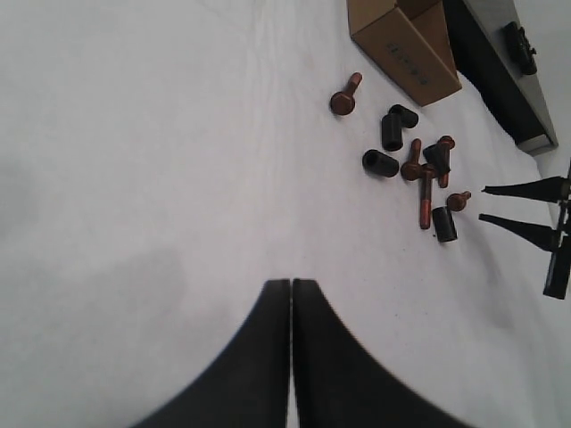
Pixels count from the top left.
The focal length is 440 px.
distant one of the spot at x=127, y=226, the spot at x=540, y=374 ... spot at x=540, y=374
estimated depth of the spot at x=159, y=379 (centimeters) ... 19.2
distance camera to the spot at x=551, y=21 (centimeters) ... 109.4
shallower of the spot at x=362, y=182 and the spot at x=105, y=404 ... spot at x=105, y=404
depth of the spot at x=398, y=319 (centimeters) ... 35.2
